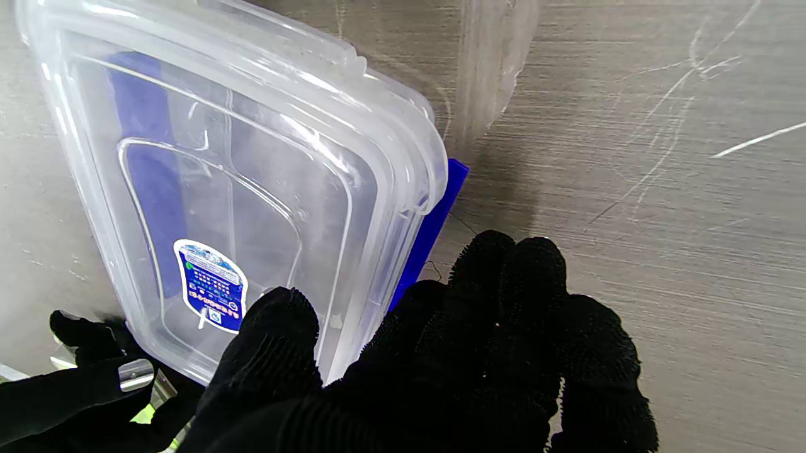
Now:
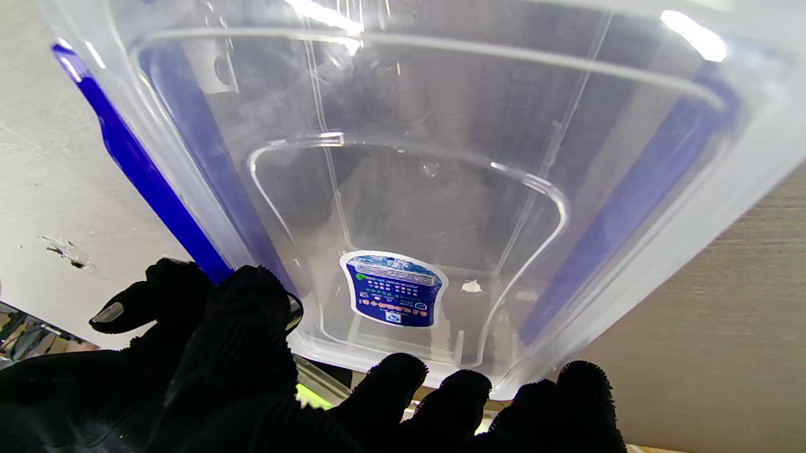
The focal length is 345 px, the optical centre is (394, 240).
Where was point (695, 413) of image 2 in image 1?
out of view
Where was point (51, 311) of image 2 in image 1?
out of view
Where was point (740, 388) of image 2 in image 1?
out of view
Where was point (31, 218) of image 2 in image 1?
out of view
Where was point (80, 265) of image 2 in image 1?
out of view
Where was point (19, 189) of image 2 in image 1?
out of view
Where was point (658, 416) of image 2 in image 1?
out of view
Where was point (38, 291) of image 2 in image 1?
out of view
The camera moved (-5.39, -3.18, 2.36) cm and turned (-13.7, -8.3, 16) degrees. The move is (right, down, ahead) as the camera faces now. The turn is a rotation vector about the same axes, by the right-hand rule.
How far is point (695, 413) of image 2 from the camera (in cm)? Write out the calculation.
In image 1: out of view, so can't triangulate
Depth ~ 33.4 cm
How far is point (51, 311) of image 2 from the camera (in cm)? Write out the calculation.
In image 1: out of view, so can't triangulate
Depth ~ 65.2 cm
